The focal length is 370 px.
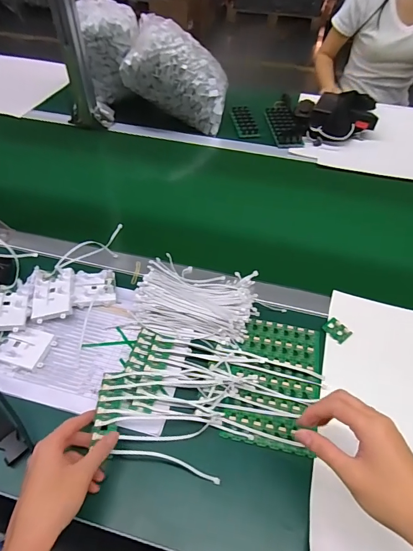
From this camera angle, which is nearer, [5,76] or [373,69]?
[5,76]

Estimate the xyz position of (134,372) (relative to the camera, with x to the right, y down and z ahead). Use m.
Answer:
(-0.099, 0.134, 0.506)

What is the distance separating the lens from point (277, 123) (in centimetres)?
95.9

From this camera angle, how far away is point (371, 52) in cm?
114.3

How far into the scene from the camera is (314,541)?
38.7cm

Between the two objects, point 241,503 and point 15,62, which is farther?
point 15,62

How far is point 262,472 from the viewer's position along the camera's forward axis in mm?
435

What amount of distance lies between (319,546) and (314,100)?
98.3 cm

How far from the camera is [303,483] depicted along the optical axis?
0.432m

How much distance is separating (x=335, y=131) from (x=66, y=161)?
28.88 inches

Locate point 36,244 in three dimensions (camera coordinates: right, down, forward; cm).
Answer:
(-33.1, -6.1, 71.2)

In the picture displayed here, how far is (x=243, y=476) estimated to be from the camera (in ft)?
1.417

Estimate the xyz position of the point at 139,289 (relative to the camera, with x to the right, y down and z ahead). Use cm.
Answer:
(-10.4, 2.1, 56.6)

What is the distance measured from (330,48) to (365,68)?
13.3 cm

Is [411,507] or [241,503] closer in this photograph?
[411,507]

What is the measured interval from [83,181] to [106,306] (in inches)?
25.67

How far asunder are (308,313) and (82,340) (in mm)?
347

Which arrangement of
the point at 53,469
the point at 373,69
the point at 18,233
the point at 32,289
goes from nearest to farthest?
the point at 53,469 → the point at 32,289 → the point at 18,233 → the point at 373,69

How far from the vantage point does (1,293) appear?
1.823ft

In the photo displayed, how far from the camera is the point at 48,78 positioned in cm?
115.3

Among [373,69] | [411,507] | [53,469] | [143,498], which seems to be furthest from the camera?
[373,69]

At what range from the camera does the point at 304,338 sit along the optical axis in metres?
0.553

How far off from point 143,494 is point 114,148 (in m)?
0.914
